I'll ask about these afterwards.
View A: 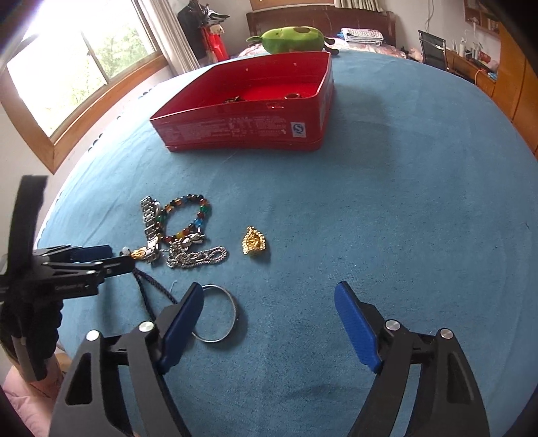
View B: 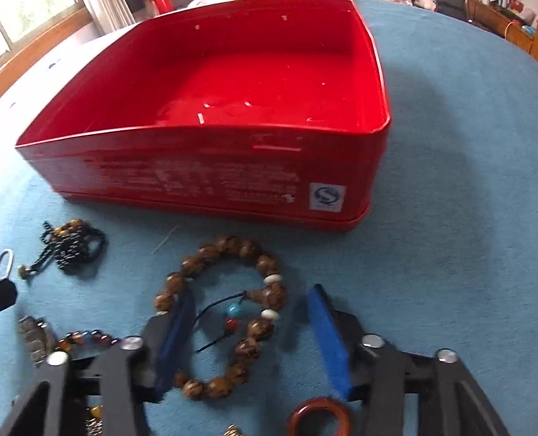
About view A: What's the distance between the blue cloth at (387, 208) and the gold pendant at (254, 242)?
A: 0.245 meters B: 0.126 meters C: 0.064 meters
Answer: B
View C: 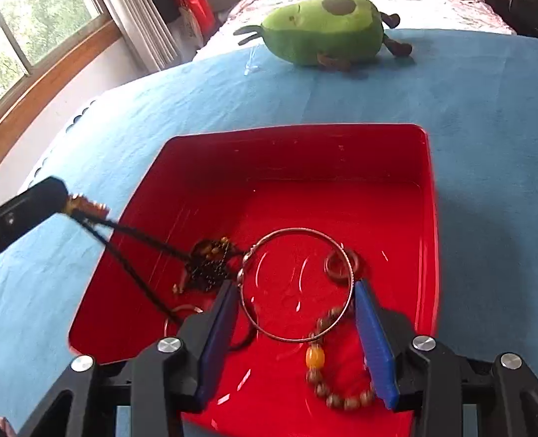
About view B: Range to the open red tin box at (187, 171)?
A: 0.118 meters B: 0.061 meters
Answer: A
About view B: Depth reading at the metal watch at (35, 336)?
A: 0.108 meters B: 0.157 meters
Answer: A
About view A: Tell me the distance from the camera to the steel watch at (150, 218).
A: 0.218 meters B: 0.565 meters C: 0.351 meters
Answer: A
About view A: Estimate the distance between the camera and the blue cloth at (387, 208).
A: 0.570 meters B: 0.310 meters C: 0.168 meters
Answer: C
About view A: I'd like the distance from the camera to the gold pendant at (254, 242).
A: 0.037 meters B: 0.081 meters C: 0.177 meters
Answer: C
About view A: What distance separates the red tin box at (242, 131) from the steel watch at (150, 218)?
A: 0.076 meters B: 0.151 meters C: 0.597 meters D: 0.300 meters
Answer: B
